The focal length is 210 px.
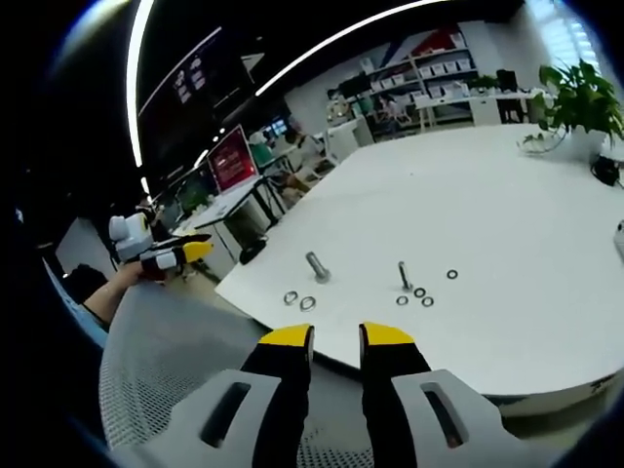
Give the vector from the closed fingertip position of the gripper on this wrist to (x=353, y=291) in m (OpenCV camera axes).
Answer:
(0.042, 0.048, 0.237)

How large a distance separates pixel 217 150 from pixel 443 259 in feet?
3.423

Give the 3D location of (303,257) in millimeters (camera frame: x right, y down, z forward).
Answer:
(-53, 61, 533)

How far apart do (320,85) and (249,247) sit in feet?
19.205

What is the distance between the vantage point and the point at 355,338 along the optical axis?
0.924 feet

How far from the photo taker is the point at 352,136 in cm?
364.0

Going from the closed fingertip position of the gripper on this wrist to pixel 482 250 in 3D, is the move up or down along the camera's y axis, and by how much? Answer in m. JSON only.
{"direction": "up", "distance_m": 0.028}

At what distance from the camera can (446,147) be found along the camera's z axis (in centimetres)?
70.9

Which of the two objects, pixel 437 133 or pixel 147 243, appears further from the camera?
pixel 437 133

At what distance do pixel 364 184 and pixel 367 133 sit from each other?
3.806 metres

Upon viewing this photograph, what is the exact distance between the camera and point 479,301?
22.4cm

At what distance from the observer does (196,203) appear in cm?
308.3

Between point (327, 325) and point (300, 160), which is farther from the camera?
point (300, 160)

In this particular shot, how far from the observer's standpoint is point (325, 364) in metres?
0.267

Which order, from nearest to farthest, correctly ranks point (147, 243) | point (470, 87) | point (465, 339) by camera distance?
point (465, 339)
point (147, 243)
point (470, 87)

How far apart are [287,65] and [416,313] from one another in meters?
5.876

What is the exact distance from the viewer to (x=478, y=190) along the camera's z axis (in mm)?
408

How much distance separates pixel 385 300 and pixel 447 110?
16.118 ft

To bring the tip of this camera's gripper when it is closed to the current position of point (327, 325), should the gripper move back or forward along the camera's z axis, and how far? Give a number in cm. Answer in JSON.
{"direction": "forward", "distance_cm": 19.9}

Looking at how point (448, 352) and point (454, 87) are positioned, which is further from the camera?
point (454, 87)

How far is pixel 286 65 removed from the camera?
393.4 centimetres

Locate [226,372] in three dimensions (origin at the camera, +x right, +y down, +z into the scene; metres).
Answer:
(-0.035, 0.051, 0.056)

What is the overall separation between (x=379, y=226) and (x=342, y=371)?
34.2 cm

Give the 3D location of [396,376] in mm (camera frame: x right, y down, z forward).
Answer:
(26, 52, 59)

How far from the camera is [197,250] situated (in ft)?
0.963

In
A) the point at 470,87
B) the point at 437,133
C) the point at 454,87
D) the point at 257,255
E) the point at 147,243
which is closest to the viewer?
the point at 147,243

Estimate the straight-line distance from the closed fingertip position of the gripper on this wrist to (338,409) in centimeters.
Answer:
18.4
